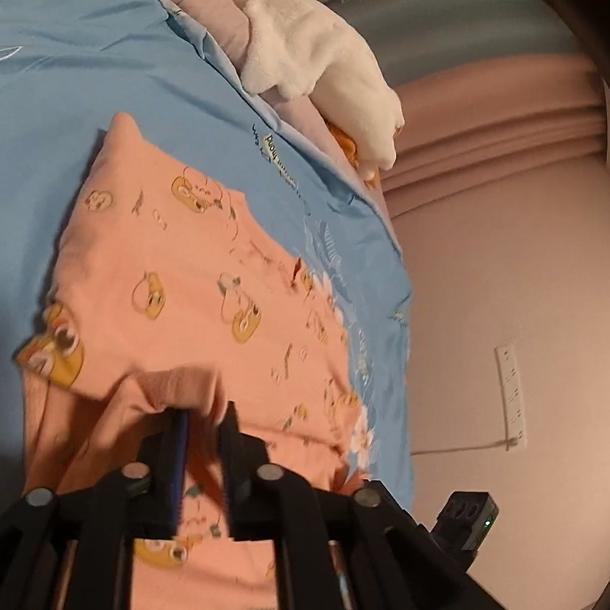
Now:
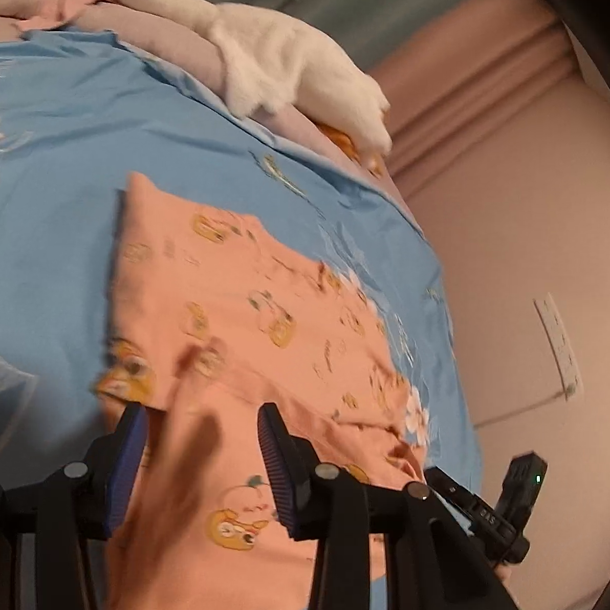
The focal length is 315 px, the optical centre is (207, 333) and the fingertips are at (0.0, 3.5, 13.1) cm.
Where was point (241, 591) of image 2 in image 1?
out of view
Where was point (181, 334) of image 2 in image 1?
[129, 307]
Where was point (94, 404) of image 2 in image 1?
[13, 377]
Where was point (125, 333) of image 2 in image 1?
[60, 293]
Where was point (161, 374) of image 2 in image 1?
[93, 352]
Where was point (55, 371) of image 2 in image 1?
out of view
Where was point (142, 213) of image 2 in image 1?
[118, 158]
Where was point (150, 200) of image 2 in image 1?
[131, 147]
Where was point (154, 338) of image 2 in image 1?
[95, 305]
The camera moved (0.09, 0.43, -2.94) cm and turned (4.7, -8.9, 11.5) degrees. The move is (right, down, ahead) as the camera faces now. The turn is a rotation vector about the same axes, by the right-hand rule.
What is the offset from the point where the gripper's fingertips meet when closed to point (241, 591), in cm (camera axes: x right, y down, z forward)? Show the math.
Same point in image 1: out of view, so can't triangulate
Estimated depth ≈ 12.6 cm
Right of the camera ≈ 1.8 cm
Down from the camera ≈ 13.9 cm
From the fingertips = (right, down, depth) - fingertips = (1.8, 13.9, 12.6) - (0.0, 3.5, 13.1) = (1.8, 10.4, -0.5) cm
Is that point where the fingertips would close? no
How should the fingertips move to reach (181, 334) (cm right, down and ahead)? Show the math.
Same point in image 1: (129, 307)
Lens distortion: small
With the camera's turn undone = (129, 307) rotated by (-4.7, 8.9, -11.5) degrees = (178, 344)
Parallax in y = 344 - 334 = 10 px
Pixels from centre = 344 - 333 = 11 px
Depth = (focal length * move down - pixels from centre * move ahead) / parallax = (315 * 0.43 - 11 * (-2.94)) / 10 = (135.45 - (-32.34)) / 10 = 167.79 / 10 = 16.8 cm
Right of the camera = (x - centre x) * depth / focal length = (181 - 207) * 16.8 / 315 = -1.4 cm
Down from the camera = (y - centre y) * depth / focal length = (334 - 333) * 16.8 / 315 = 0.1 cm
From the fingertips = (right, down, depth) - fingertips = (-1.4, 0.1, 16.8) - (0.0, 3.5, 13.1) = (-1.4, -3.4, 3.7) cm
Is that point where the fingertips would close? no
